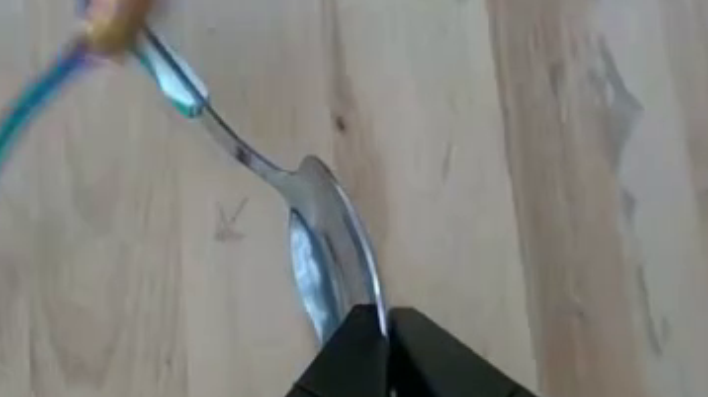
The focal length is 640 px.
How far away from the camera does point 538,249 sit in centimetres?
17.5

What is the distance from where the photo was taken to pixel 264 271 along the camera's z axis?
179 millimetres

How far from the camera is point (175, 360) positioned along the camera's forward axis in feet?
0.58

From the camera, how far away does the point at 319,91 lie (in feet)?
0.61

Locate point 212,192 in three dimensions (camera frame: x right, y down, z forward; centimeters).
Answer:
(-4.1, -0.2, 18.4)

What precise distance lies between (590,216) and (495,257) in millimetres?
28

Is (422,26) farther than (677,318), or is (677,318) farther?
(422,26)

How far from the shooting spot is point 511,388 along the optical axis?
74 mm

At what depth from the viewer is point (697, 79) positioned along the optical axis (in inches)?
7.10

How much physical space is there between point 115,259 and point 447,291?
0.312 feet

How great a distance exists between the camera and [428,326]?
9.6 cm

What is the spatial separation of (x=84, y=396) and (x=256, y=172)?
8.0cm

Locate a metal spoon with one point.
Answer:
[329,249]

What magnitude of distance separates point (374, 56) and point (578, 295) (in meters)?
0.09

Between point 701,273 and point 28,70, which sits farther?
point 28,70

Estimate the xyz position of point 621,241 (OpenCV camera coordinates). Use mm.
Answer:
(71, 12, 174)

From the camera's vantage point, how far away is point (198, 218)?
0.600 ft
